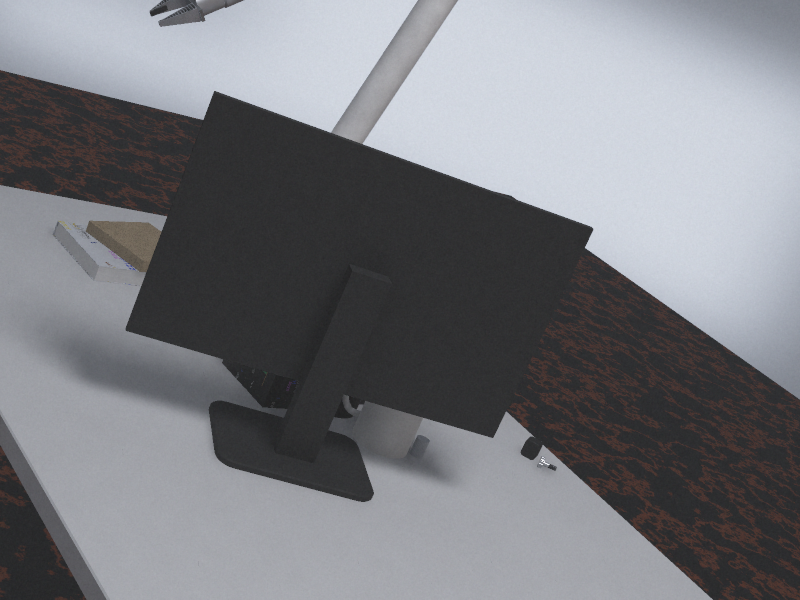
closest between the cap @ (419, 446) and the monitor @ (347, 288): the monitor
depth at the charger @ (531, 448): 2.08 meters
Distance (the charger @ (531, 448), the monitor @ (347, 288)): 0.57 meters
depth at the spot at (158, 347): 1.90 meters
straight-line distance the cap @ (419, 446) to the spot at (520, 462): 0.22 meters
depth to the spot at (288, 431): 1.71 meters
